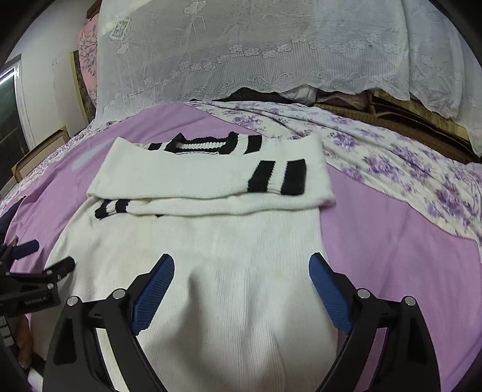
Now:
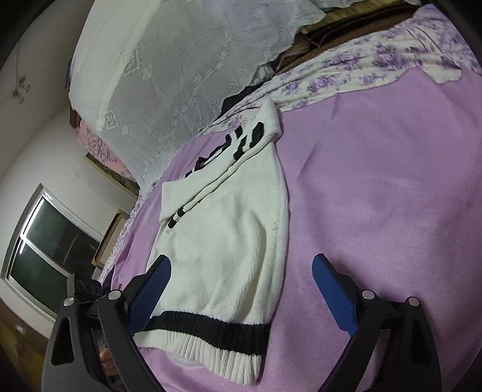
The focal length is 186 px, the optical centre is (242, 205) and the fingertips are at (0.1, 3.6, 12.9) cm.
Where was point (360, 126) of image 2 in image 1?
[424, 276]
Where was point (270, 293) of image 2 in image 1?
out of view
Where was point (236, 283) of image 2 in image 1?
out of view
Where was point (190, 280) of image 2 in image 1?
out of view
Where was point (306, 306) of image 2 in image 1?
out of view
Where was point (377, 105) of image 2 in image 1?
[438, 255]
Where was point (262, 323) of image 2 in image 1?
out of view
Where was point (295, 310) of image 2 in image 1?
out of view
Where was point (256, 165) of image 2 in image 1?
[291, 236]
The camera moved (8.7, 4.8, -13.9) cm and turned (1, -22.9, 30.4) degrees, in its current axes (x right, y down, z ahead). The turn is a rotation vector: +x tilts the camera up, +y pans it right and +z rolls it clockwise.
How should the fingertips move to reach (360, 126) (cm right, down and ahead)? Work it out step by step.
Same point in image 1: (424, 276)
Lens distortion: too large to triangulate
Depth by eye ≈ 16.0 cm
Right of the camera ≈ 12.9 cm
Down from the camera ≈ -8.6 cm
From the fingertips = (right, down, depth) - fingertips = (12.9, -8.6, 16.0) - (0.1, 3.6, 12.9) = (12.8, -12.2, 3.1) cm
Is that point where the fingertips would close? no
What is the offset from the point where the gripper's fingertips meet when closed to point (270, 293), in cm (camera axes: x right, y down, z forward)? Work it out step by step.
Same point in image 1: out of view, so can't triangulate
Depth by eye ≈ 13.2 cm
Right of the camera ≈ 2.2 cm
Down from the camera ≈ 6.8 cm
From the fingertips = (right, down, depth) - fingertips = (2.2, 6.8, 13.2) - (0.1, 3.6, 12.9) = (2.1, 3.2, 0.3) cm
Is that point where the fingertips would close? no
